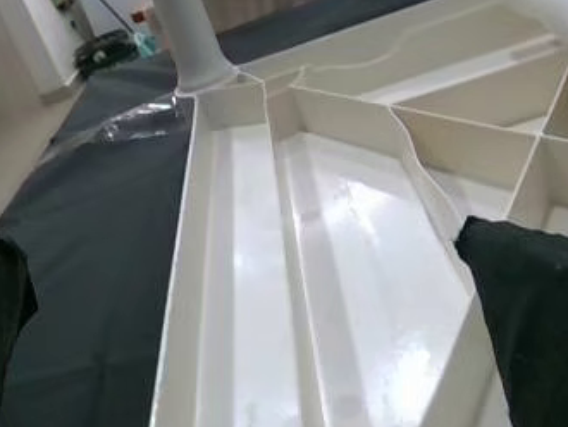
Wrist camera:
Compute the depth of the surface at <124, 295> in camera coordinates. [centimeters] 37.8
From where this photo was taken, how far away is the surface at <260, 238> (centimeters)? 36.5
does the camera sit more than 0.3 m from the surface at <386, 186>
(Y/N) Y
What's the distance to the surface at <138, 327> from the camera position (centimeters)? 34.7
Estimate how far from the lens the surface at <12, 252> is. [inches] 3.7
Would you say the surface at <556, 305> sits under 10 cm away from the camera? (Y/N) Y
